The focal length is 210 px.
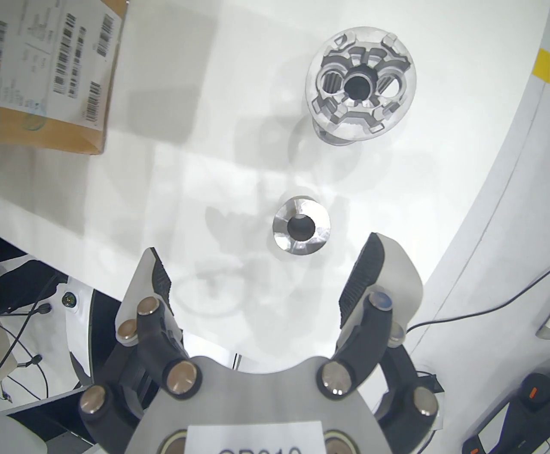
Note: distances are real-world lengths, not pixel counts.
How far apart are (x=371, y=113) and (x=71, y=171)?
0.273m

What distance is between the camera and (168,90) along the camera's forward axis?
0.572ft

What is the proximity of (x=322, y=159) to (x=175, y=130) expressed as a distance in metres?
0.130

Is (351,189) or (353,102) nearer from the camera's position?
(353,102)

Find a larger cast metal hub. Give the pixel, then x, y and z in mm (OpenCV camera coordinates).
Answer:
[359, 85], at (46, -71, 105)

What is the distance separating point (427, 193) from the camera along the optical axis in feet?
0.530

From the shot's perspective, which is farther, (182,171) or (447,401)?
(447,401)

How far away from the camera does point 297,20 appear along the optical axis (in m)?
0.151

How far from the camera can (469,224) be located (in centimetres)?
71.8

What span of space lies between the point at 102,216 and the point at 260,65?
0.681 feet

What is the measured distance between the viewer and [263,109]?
16.7cm

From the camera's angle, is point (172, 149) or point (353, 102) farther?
point (172, 149)

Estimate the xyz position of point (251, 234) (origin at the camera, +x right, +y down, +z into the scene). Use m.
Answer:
(-0.018, 0.012, 0.189)

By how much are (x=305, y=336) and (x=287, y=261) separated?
7.9 cm

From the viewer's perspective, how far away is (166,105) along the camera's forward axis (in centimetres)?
17.7

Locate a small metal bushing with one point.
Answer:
(302, 231)

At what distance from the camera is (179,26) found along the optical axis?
0.535ft

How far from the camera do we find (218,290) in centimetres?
20.4

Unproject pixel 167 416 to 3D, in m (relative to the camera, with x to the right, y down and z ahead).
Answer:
(-0.026, 0.048, 0.049)
